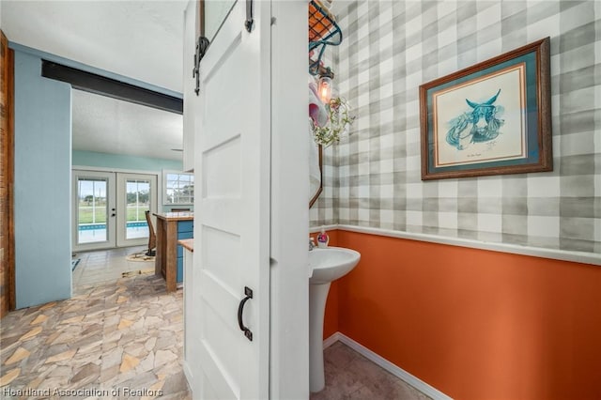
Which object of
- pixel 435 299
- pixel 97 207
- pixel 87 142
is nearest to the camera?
pixel 435 299

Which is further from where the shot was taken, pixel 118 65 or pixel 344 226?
pixel 118 65

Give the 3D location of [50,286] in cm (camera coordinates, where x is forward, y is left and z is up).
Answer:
(247, 278, -97)

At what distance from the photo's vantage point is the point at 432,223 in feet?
4.63

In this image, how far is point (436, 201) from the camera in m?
1.39

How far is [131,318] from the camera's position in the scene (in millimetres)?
2260

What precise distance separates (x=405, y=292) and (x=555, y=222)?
2.82 feet

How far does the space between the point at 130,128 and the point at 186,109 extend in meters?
3.71

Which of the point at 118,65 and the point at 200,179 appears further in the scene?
the point at 118,65

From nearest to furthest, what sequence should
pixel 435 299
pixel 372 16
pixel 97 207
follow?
pixel 435 299, pixel 372 16, pixel 97 207

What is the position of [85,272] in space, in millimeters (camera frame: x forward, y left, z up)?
(3713, 3578, -1214)

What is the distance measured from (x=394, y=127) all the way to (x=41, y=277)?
3843 mm

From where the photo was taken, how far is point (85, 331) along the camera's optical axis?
201cm

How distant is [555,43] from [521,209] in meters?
0.76

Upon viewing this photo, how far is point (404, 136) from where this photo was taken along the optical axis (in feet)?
5.02

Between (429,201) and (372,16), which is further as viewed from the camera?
(372,16)

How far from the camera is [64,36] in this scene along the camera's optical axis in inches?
83.2

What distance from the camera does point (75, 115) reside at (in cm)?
359

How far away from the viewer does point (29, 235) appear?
2.36m

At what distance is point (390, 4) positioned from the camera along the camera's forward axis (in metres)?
1.59

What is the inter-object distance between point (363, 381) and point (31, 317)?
123 inches

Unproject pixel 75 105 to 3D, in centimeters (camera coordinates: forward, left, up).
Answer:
(323, 327, 137)

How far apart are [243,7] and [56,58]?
3.17m
